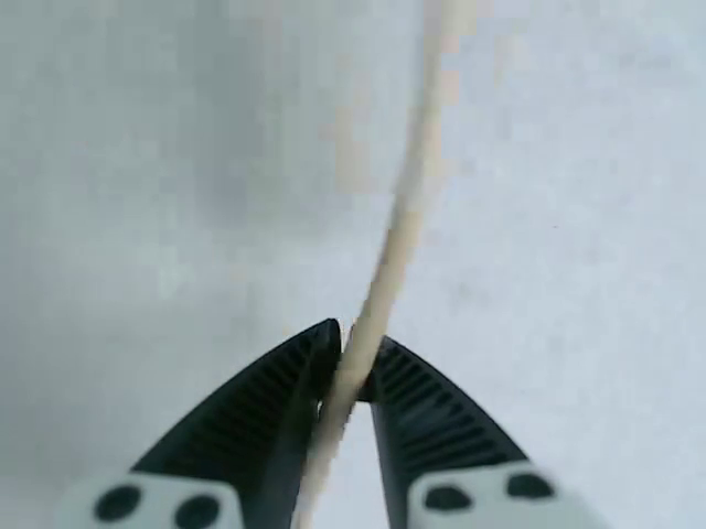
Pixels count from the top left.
(1) Are the camera and the point at column 121, row 435 separated by more than 100 mm?
A. Yes
B. No
Solution: A
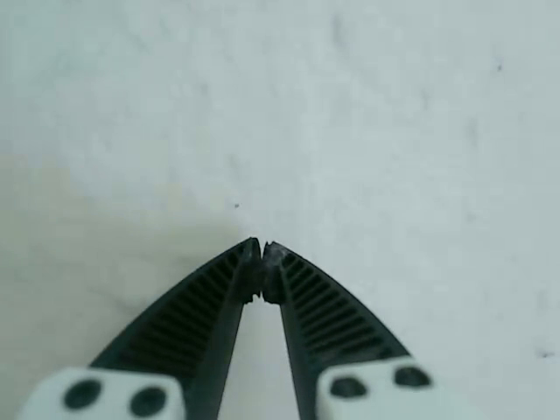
(2) Are the camera and the point at column 502, row 92 separated by more than 90 mm?
A. No
B. Yes
Solution: B
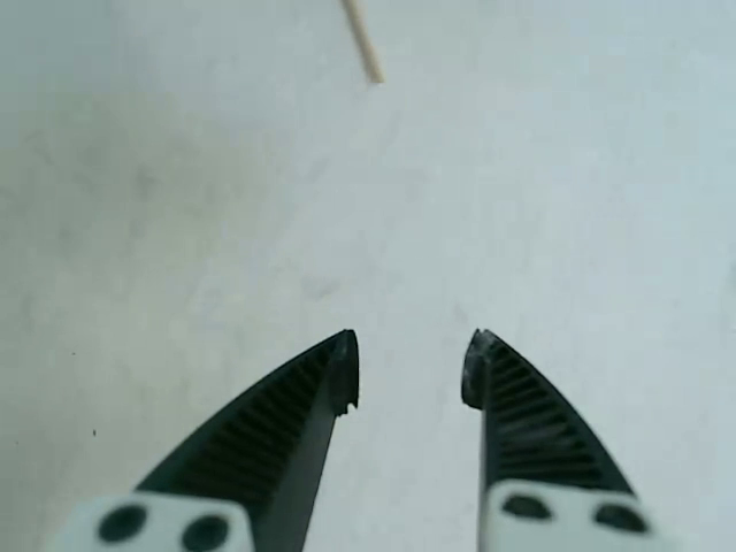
(3) Are the camera and the point at column 290, row 64 separated by more than 540 mm?
A. Yes
B. No
Solution: B
